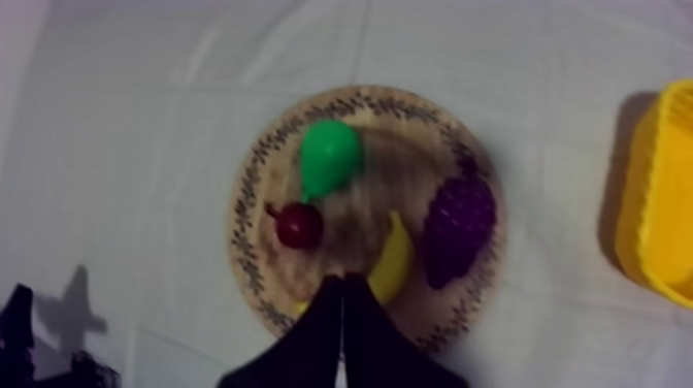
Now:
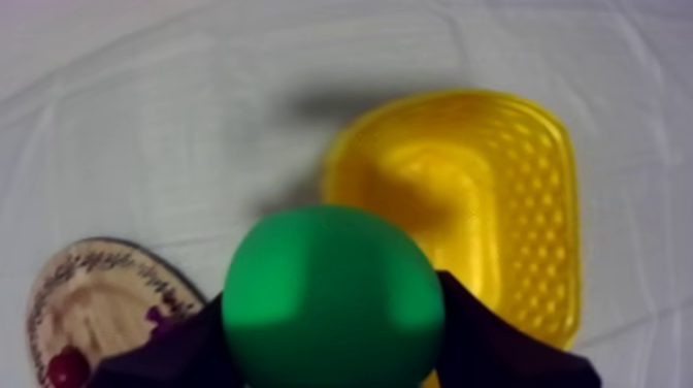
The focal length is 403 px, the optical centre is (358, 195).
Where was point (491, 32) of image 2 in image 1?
out of view
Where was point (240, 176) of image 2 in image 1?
[552, 92]
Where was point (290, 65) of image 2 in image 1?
[600, 32]
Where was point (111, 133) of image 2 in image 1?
[440, 14]
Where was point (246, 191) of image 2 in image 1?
[554, 104]
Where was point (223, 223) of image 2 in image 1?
[529, 120]
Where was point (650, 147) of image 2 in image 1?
out of view
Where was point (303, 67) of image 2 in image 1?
[609, 38]
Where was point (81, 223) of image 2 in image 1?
[382, 72]
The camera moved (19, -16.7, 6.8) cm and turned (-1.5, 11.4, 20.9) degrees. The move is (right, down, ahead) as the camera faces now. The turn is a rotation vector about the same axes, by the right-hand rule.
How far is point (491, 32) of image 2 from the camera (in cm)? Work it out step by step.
Same point in image 1: out of view, so can't triangulate
Estimated depth ~ 37.5 cm
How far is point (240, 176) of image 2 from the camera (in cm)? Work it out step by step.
Same point in image 1: (552, 92)
Lens distortion: too large to triangulate
Estimated depth ~ 36.6 cm
